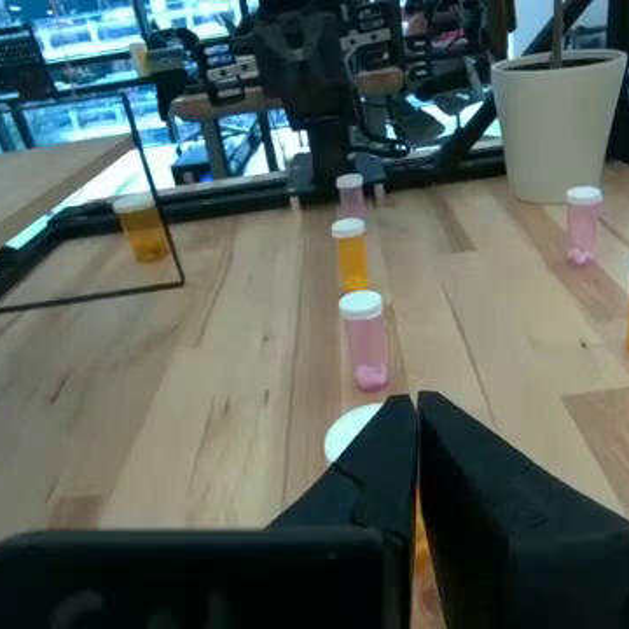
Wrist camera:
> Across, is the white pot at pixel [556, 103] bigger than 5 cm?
yes
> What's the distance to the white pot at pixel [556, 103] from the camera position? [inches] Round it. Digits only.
22
